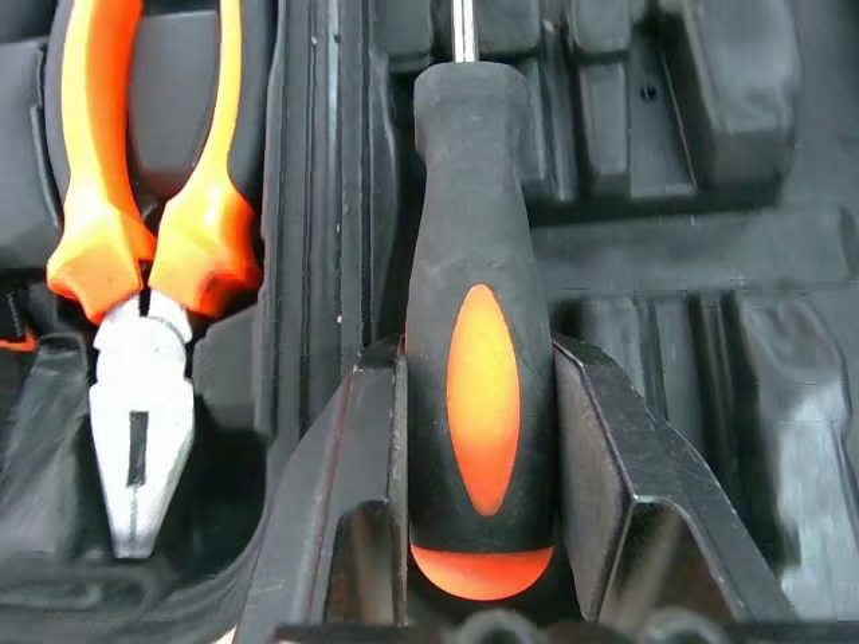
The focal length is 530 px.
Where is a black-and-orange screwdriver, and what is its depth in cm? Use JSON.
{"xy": [478, 349], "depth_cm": 7.5}
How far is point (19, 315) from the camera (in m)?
0.117
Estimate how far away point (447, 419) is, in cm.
7.4
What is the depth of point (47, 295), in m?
0.116
